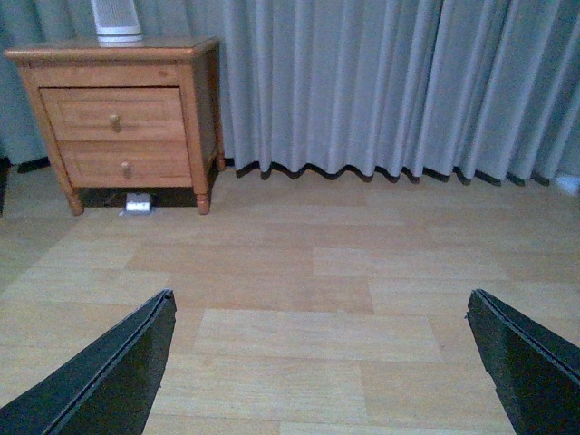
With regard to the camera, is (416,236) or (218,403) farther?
(416,236)

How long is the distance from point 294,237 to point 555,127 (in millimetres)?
1049

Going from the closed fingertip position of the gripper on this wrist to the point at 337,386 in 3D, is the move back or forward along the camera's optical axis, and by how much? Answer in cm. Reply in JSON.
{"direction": "forward", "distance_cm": 57.3}

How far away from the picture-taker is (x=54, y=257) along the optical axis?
1.00 m

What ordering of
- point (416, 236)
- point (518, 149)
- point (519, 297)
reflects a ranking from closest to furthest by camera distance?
point (519, 297)
point (416, 236)
point (518, 149)

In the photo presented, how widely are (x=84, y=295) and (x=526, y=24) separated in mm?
1489

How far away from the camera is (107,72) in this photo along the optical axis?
954mm

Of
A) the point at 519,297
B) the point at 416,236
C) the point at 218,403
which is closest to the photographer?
the point at 218,403

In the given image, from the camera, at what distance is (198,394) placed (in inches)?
25.82

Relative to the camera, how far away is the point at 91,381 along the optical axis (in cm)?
6.7

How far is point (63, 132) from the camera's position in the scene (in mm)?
1037

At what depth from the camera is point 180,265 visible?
97.1cm

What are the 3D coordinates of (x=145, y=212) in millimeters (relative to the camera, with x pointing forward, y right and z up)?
(1222, -491, 31)

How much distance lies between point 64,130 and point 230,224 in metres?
0.55

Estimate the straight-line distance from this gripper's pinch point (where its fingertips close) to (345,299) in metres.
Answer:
0.79

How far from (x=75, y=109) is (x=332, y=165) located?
87.1cm

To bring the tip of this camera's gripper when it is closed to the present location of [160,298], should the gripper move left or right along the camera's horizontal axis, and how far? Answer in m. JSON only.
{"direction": "left", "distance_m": 0.041}

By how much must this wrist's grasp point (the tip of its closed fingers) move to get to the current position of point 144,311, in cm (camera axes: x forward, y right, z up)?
(-1.3, -4.3, 0.1)

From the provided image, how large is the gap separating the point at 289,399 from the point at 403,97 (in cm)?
104.8

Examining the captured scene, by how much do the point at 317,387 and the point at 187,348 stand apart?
10.93 inches

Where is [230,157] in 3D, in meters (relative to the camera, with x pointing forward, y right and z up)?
(1.463, -0.241, 0.261)

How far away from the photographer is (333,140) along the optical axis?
1.35 m

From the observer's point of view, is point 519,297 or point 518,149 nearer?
point 519,297

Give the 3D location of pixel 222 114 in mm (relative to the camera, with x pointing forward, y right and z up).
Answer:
(1359, -255, 404)

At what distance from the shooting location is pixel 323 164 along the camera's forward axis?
4.713 ft

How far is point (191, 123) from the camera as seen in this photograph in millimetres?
1029
